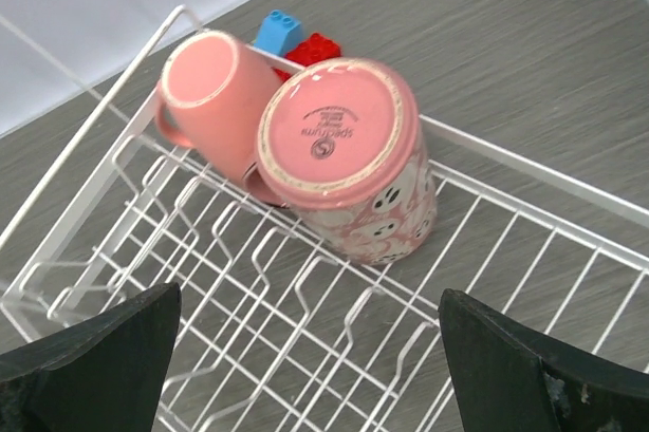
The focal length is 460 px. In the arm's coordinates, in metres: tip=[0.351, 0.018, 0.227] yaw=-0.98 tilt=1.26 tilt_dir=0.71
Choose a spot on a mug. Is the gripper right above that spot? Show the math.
Mug: pixel (218, 85)
Where the gripper would land: (400, 360)
Offset right in the picture ≈ -0.081 m
Offset up in the picture ≈ 0.153 m
Picture right, in the arm's axes = (cos(yaw), sin(yaw)) = (cos(-0.98), sin(-0.98)) = (0.557, -0.830)
Picture up, in the arm's axes = (-sin(yaw), cos(yaw)) = (0.830, 0.557)
Move = offset right × picture right + offset up × picture up = -0.081 × (0.557, -0.830) + 0.153 × (0.830, 0.557) = (0.082, 0.152) m
New position = tip + move = (0.351, 0.018) + (0.082, 0.152) = (0.433, 0.170) m
Length of the move = √(0.082² + 0.152²) = 0.173 m
Lined up (within 0.02 m)? 0.173 ≥ 0.02, so no
